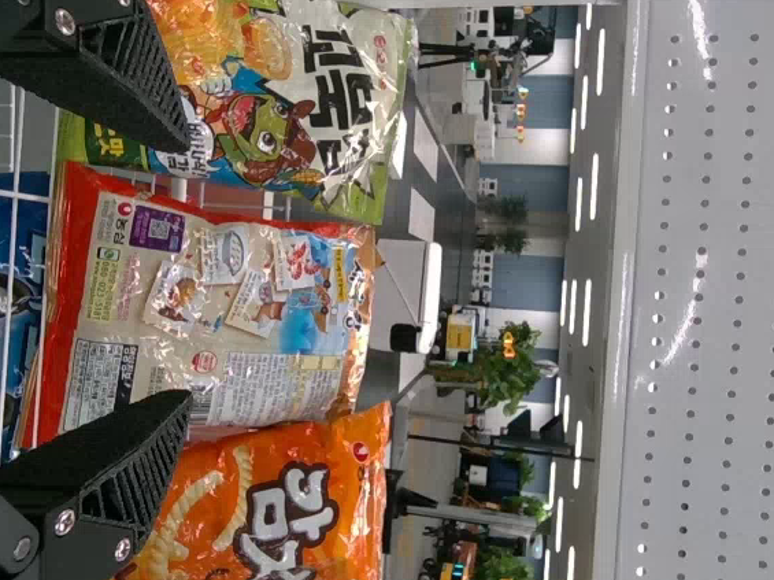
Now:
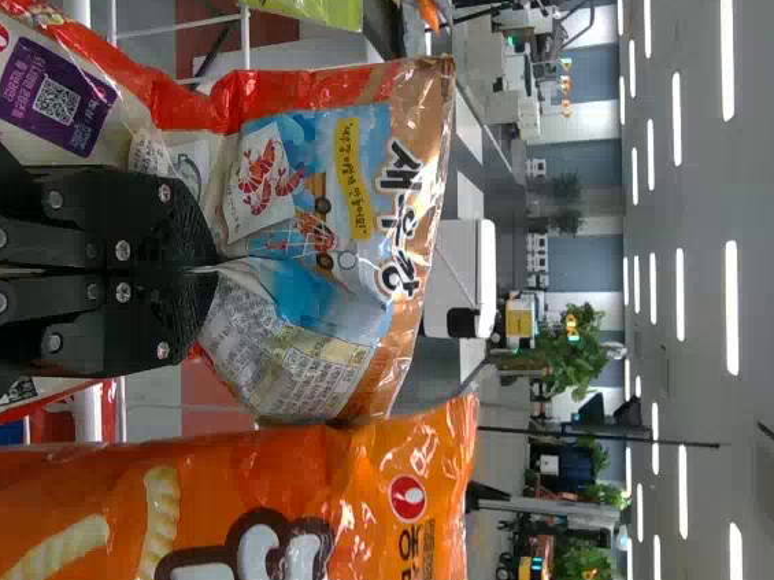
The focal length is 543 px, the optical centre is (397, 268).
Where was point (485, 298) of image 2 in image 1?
[428, 316]
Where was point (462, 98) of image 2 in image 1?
[421, 117]
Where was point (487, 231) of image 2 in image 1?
[434, 253]
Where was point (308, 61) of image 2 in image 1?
hidden
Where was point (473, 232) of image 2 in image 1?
[421, 254]
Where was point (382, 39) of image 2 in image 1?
hidden
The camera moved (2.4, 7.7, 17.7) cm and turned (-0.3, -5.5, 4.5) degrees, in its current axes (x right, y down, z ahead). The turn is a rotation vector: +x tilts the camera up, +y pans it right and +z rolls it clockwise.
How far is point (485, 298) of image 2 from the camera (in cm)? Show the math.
In image 1: (428, 316)
Lens distortion: small
With the camera's turn undone = (428, 316) rotated by (0.3, 5.5, -4.5) degrees = (484, 309)
Parallax in y = 309 - 298 = 11 px
Pixels from centre = 309 - 268 = 41 px
Depth = (focal length * move down - pixels from centre * move ahead) / parallax = (543 * 7.7 - 41 * 17.7) / 11 = (4181.1 - 725.7) / 11 = 3455.4 / 11 = 314.1 cm
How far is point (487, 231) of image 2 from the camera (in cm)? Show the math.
In image 1: (434, 253)
Lens distortion: small
With the camera's turn undone = (434, 253) rotated by (0.3, 5.5, -4.5) degrees = (485, 245)
Parallax in y = 245 - 231 = 14 px
Pixels from centre = 245 - 268 = -23 px
Depth = (focal length * move down - pixels from centre * move ahead) / parallax = (543 * 7.7 - (-23) * 17.7) / 14 = (4181.1 - (-407.1)) / 14 = 4588.2 / 14 = 327.7 cm
